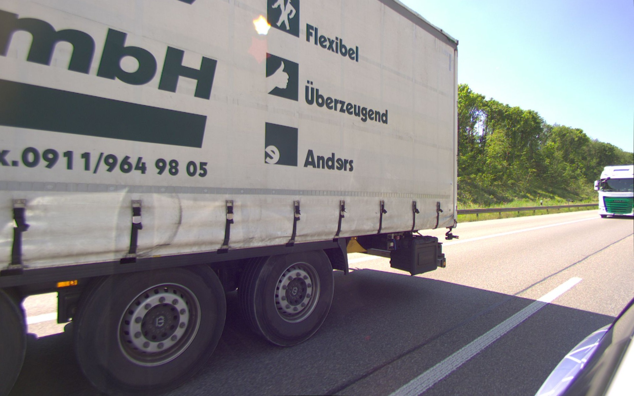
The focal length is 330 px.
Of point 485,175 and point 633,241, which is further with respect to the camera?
point 485,175

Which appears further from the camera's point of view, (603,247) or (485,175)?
(485,175)

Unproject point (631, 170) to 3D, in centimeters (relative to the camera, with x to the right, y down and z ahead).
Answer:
(2328, -167, 2394)

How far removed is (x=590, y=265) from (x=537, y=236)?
19.2ft

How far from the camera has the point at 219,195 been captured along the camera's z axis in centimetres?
286

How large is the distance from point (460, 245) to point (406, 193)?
6.86 meters

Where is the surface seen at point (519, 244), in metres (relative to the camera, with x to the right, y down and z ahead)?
(6.52, 1.51, 10.34)

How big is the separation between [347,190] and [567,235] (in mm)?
13267

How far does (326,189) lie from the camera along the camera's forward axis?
329 centimetres

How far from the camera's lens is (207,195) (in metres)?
2.82

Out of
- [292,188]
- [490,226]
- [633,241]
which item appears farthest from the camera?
[490,226]

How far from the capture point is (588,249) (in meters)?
9.24

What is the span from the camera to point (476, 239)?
36.9 feet

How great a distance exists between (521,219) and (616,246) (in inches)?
477

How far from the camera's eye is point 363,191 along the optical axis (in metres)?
3.74

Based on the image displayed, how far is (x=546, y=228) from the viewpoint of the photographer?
1534cm

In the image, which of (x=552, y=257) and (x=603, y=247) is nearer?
(x=552, y=257)

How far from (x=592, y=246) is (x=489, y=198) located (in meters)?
49.3

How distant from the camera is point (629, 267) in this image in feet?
22.7

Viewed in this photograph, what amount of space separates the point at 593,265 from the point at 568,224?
13294 millimetres

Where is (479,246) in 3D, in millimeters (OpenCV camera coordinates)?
(4999, 1509, 9838)

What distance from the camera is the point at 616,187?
24476mm

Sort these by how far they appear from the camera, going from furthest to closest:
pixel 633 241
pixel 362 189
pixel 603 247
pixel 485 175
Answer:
pixel 485 175 → pixel 633 241 → pixel 603 247 → pixel 362 189
